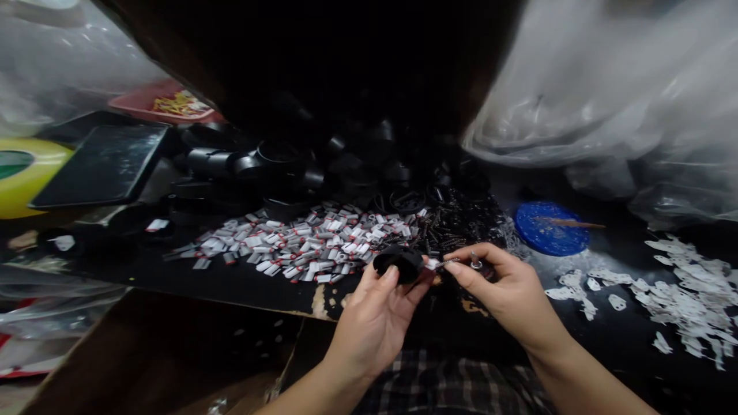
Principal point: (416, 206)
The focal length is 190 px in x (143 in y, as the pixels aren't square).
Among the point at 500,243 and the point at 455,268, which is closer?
the point at 455,268

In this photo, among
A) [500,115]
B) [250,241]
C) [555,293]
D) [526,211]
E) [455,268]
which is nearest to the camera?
[455,268]

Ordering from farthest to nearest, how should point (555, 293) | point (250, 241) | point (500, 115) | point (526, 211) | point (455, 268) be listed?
1. point (526, 211)
2. point (500, 115)
3. point (555, 293)
4. point (250, 241)
5. point (455, 268)

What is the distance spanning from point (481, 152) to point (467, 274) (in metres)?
0.273

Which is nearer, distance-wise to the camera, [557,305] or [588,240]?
[557,305]

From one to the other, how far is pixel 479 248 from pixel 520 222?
0.176 metres

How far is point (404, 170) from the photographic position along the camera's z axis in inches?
10.52

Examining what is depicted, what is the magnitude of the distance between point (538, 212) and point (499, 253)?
8.57 inches

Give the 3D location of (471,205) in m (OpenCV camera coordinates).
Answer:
(0.091, -0.003, 0.305)

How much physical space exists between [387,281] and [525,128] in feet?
1.185

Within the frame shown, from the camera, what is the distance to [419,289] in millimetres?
207

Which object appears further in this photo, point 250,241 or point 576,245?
point 576,245

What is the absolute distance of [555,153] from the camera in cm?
28.5

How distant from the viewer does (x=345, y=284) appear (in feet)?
0.766

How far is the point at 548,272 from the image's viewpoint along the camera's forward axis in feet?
0.907

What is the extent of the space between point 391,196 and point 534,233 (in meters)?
0.243

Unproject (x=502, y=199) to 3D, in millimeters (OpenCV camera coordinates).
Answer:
(164, -18, 352)

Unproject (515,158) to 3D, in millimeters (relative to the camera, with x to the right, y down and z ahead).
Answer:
(164, -108, 307)

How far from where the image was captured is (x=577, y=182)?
384 millimetres

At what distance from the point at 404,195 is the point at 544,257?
0.837ft

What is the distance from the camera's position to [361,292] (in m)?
0.187

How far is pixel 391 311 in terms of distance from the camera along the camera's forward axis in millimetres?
193

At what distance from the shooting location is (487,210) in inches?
12.27
